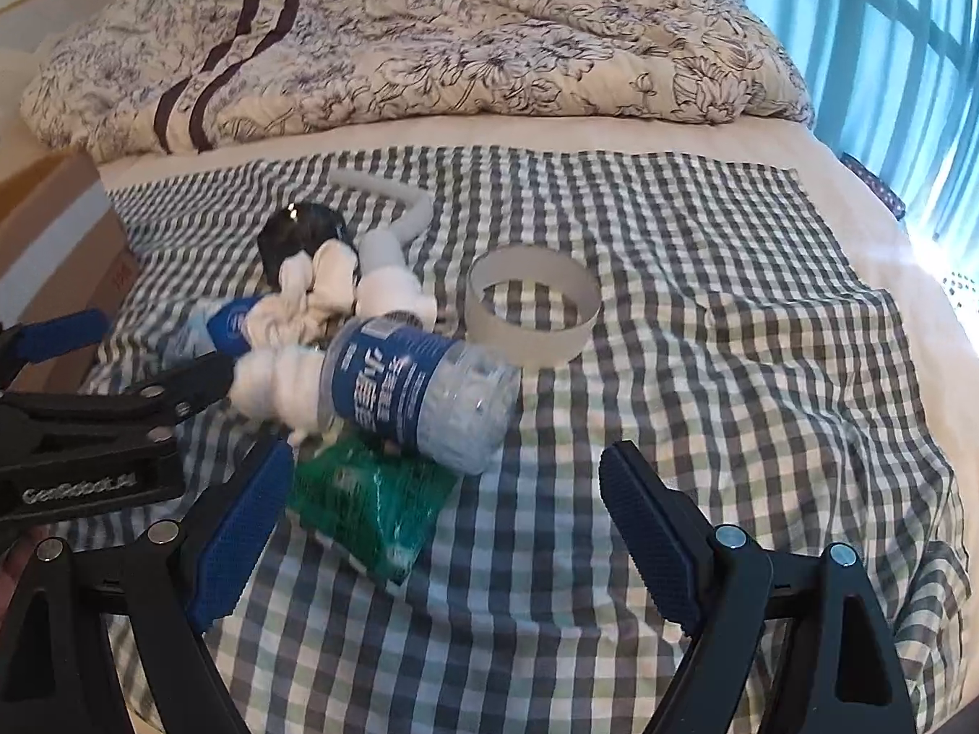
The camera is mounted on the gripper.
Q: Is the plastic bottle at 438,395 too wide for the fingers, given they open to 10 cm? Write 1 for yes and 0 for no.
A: 0
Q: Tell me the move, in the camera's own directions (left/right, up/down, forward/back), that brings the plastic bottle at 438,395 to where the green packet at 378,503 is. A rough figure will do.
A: 3 cm to the left, 5 cm down, 1 cm back.
